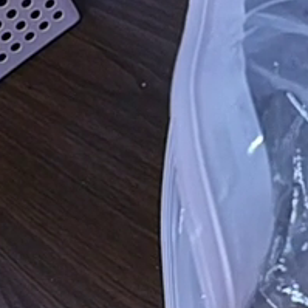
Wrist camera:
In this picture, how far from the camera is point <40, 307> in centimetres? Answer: 34 cm.
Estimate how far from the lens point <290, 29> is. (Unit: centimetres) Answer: 36 cm.
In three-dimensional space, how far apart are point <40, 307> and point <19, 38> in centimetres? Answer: 21 cm.
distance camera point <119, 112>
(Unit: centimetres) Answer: 39 cm.
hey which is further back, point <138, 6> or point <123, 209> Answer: Point <138, 6>.
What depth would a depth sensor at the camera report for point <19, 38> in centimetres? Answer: 42 cm.
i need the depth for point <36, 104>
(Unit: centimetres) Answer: 42 cm.
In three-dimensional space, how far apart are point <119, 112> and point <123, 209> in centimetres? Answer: 8 cm.
